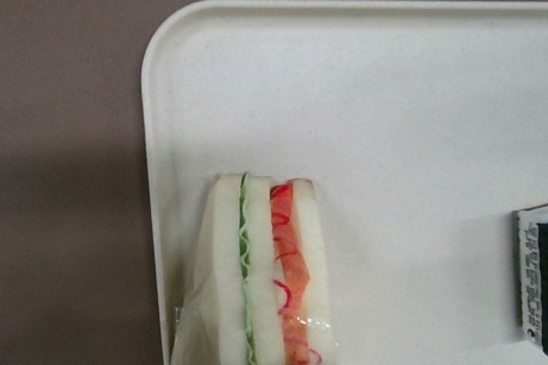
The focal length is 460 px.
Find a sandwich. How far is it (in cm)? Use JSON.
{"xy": [265, 319], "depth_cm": 16.7}
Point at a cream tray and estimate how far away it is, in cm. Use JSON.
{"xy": [421, 106], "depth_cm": 22.3}
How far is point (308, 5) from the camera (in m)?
0.200
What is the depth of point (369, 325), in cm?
24.8
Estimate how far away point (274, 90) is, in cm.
21.5
